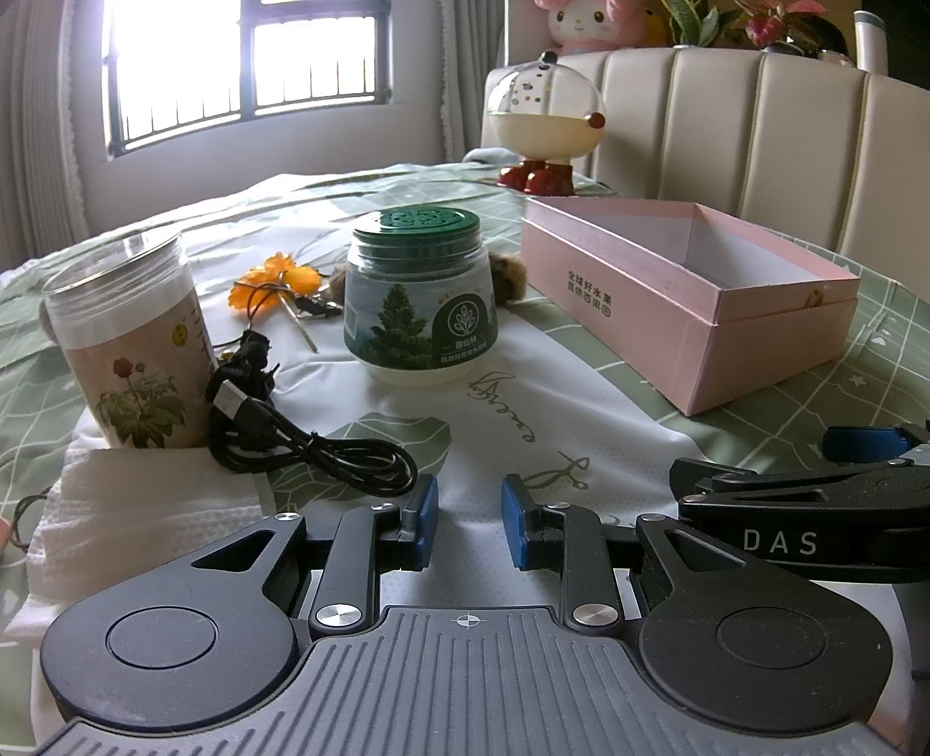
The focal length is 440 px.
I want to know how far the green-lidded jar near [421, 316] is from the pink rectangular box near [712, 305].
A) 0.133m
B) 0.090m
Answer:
A)
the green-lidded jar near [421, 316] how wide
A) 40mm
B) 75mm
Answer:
B)
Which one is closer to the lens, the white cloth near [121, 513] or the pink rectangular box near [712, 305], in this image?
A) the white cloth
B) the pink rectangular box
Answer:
A)
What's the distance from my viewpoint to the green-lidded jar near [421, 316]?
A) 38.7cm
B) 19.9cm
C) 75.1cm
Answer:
B)
